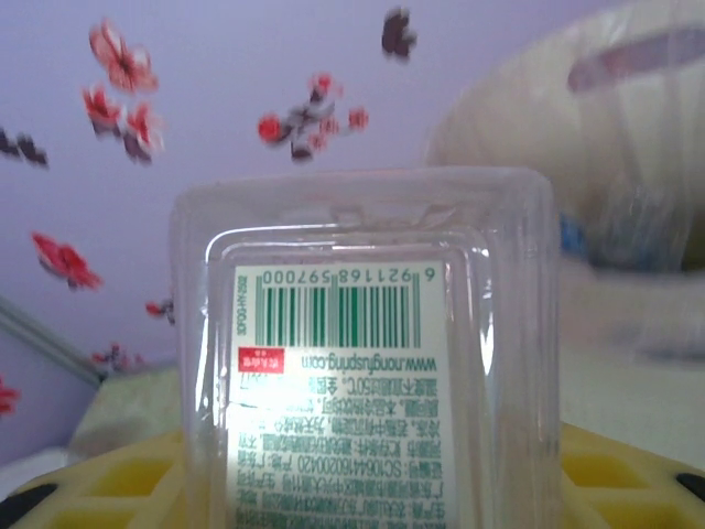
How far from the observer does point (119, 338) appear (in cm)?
77.7

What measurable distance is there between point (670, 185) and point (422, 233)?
396 mm

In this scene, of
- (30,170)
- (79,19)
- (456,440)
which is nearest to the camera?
(456,440)

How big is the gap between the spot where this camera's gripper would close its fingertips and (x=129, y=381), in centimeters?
81.9

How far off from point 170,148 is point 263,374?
498mm

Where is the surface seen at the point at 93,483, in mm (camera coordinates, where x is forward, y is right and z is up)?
(63, -39, -33)

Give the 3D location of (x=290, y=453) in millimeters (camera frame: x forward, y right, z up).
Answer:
(62, -10, -27)

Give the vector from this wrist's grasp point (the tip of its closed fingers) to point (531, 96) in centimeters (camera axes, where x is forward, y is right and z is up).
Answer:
(23.6, 13.4, 16.7)

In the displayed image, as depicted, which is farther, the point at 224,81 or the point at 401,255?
the point at 224,81

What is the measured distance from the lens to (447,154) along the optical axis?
28.6 cm

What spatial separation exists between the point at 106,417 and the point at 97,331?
0.152m

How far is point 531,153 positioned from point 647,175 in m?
0.106

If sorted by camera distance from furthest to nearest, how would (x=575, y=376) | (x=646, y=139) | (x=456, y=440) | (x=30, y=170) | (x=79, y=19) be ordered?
(x=30, y=170) > (x=79, y=19) > (x=646, y=139) > (x=575, y=376) > (x=456, y=440)

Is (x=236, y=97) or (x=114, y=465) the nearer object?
(x=114, y=465)

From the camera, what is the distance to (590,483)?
0.063 m

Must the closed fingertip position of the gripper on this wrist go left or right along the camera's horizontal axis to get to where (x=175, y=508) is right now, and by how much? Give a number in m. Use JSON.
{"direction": "left", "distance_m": 0.026}

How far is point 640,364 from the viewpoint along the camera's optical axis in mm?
178

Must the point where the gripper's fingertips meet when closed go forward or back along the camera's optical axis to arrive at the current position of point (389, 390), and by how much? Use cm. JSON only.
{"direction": "back", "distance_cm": 3.1}

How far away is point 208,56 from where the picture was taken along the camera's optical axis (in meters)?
0.418

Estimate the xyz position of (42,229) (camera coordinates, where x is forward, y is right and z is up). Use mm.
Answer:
(610, -451, 51)

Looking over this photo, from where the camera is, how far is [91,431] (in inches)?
28.50

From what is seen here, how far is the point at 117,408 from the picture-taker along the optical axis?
73.7cm

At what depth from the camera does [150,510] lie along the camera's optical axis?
0.189 feet

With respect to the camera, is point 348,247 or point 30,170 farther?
point 30,170

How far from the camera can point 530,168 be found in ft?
1.163

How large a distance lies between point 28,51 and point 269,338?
541 mm

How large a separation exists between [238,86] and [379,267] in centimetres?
43.1
